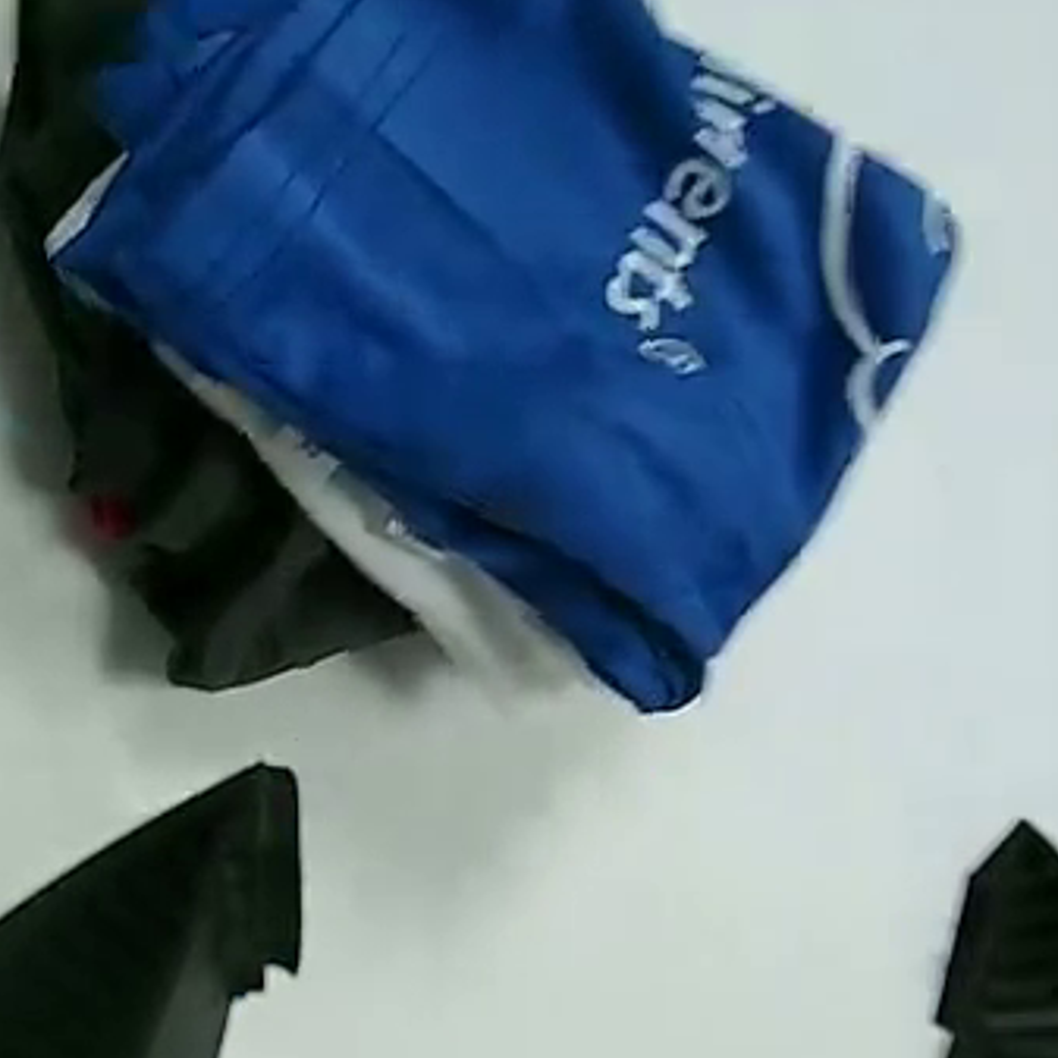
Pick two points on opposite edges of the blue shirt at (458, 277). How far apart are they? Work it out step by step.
Physical size ~ 12.9 cm
Edge pixels: (287, 485), (665, 28)
Apparent size = sqrt((665 - 287)**2 + (485 - 28)**2) = 593 px
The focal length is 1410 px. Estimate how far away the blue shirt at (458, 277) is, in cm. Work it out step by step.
Depth = focal length * physical size / apparent size = 1410 * 12.9 / 593 = 30.7 cm
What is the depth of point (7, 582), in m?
0.32
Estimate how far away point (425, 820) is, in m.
0.33
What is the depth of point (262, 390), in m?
0.26
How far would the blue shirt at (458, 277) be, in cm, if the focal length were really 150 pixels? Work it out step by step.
Depth = focal length * physical size / apparent size = 150 * 12.9 / 593 = 3.3 cm
